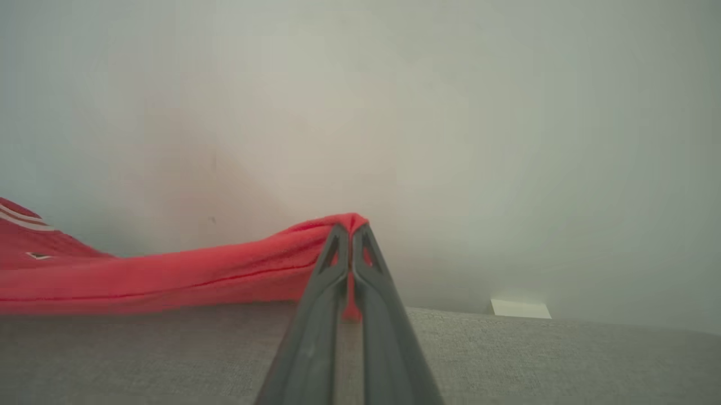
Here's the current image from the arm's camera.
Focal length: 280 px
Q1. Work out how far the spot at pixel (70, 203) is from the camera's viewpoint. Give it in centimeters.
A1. Around 34.4 cm.

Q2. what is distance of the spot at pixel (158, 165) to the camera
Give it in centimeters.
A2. Around 30.3 cm.

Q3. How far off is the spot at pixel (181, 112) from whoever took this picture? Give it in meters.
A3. Around 0.265 m.

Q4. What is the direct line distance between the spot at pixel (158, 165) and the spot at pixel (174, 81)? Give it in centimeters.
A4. Around 10.4 cm.

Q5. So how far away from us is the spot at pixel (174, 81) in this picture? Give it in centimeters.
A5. Around 24.8 cm.

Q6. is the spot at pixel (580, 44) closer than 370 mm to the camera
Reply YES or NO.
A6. YES.

